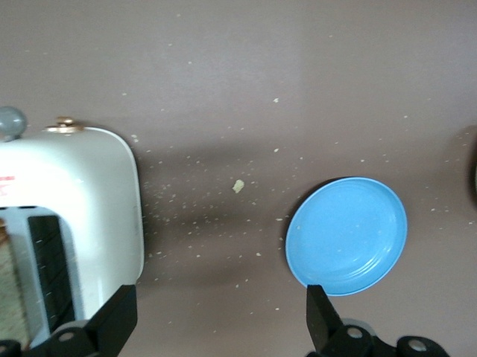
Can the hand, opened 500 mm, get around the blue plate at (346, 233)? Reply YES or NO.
YES

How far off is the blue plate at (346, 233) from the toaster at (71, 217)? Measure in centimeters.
38.6 cm

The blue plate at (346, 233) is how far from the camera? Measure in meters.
0.461 m

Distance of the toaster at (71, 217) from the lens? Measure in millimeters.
239 mm

